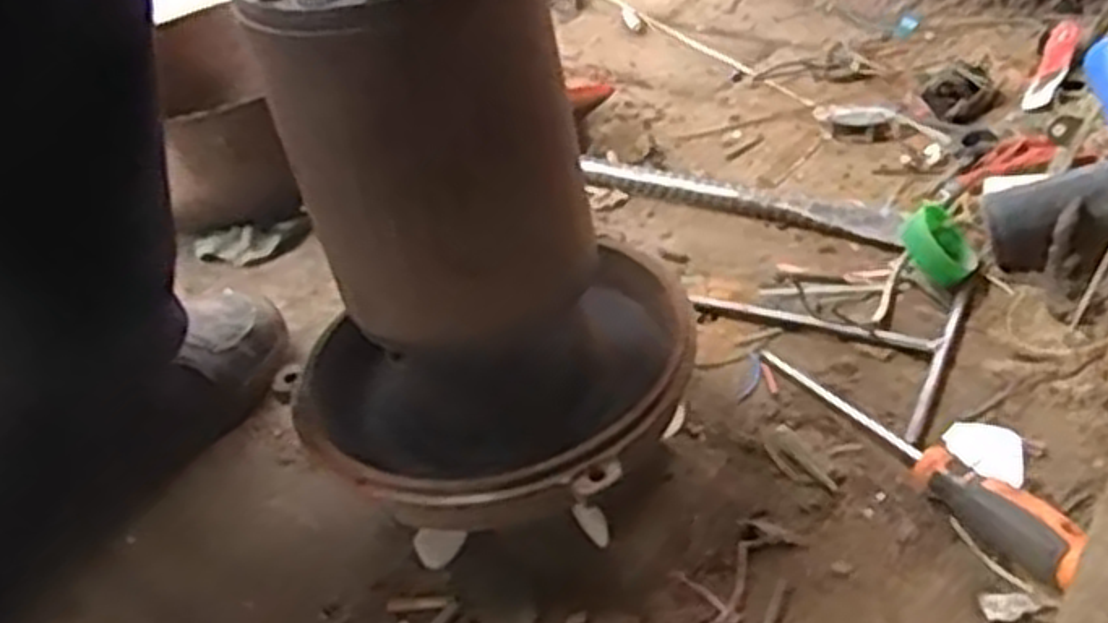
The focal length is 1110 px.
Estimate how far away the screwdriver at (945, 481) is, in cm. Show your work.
Edge pixels: (762, 359), (1086, 545)
Actual span across the view ≈ 20.9 cm
Span in pixels = sqrt((1086 - 762)^2 + (545 - 359)^2) = 374 px
Distance = focal length * actual span / span in pixels = 1110 * 20.9 / 374 = 62.0 cm
